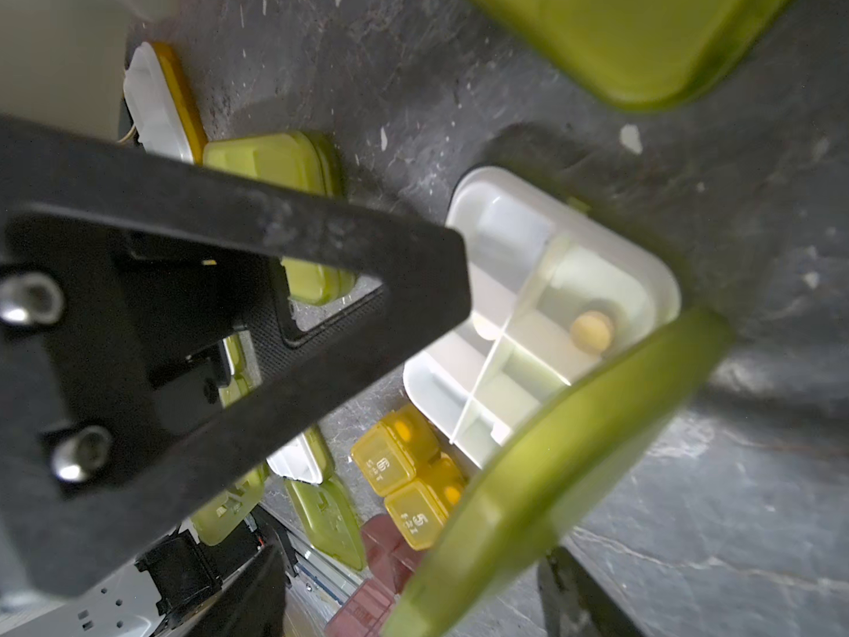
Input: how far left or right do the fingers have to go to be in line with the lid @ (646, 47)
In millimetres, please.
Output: 42 mm to the right
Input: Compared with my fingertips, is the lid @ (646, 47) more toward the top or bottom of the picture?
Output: top
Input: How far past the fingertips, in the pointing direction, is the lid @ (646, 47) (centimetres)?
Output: 2.6 cm
